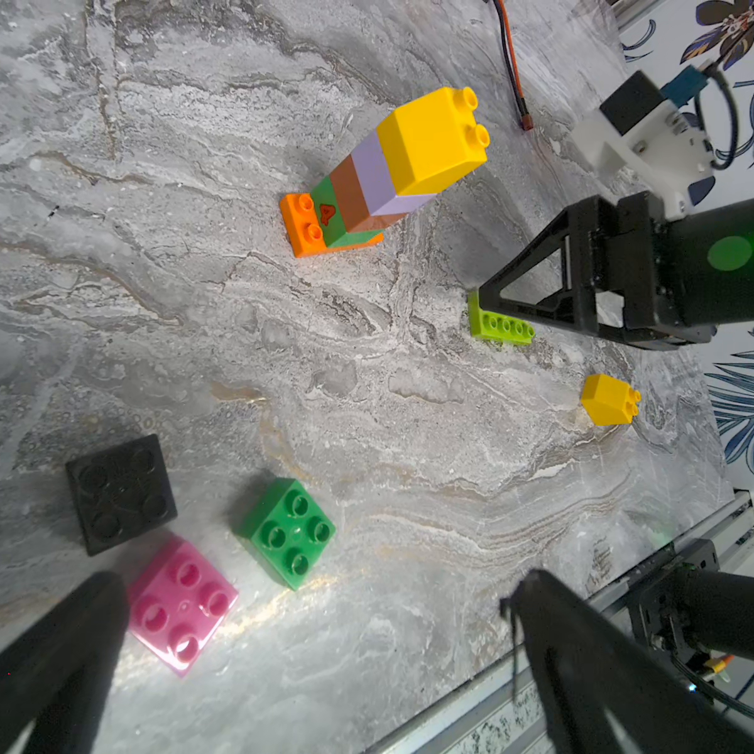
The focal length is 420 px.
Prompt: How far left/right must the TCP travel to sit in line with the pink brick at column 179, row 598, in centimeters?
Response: About 5.4cm left.

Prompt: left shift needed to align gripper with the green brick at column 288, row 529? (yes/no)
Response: yes

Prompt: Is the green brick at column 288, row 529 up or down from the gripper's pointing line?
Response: It's down.

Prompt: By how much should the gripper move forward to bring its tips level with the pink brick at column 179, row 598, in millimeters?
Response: About 41mm along the axis.

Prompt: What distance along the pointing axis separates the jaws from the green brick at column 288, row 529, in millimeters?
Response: 72mm forward.

